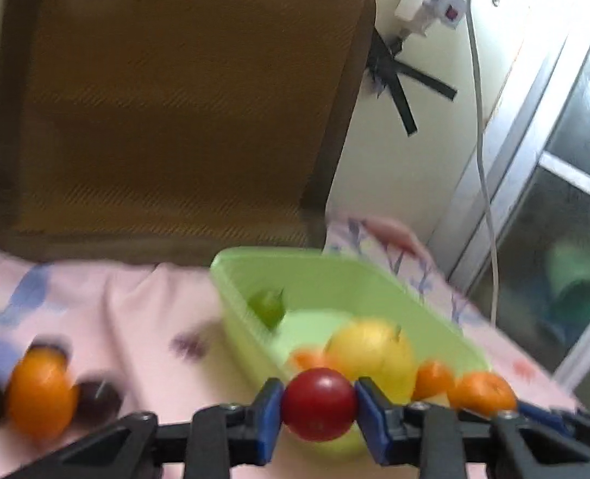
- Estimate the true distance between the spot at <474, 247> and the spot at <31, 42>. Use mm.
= 687
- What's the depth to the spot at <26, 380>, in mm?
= 148
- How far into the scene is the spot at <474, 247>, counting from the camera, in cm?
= 65
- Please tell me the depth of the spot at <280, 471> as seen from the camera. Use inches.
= 8
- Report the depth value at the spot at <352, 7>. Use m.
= 0.39
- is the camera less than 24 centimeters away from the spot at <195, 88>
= No
